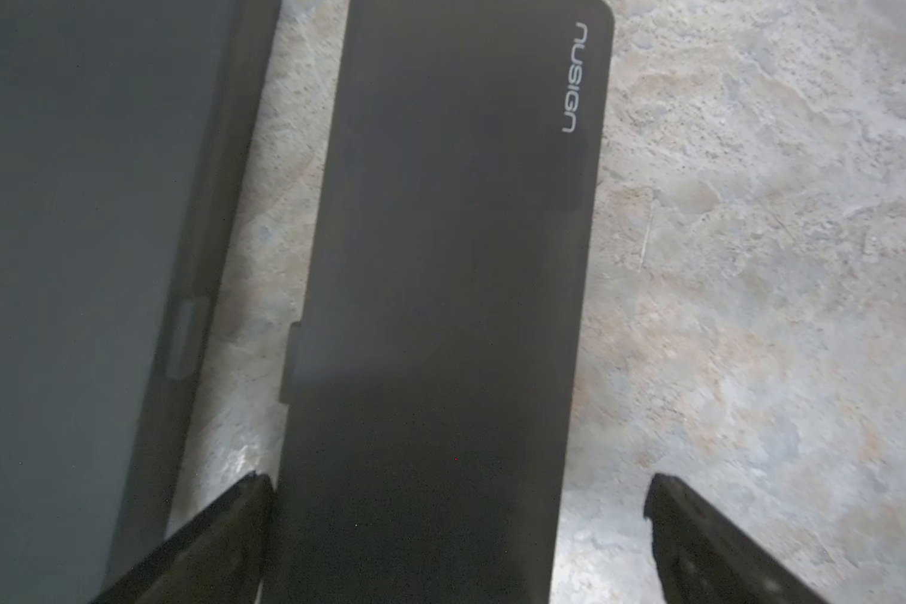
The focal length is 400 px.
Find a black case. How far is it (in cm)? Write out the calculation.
Location: (433, 345)
Edge pixels: (309, 272), (581, 303)
Apparent span = √((581 - 309)² + (303 - 272)²) = 274 px
Actual span ≈ 6.6 cm
Distance from the camera = focal length · actual span / apparent span = 400 · 6.6 / 274 = 9.6 cm
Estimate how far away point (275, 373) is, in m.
0.112
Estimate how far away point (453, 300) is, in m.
0.097
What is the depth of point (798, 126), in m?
0.139
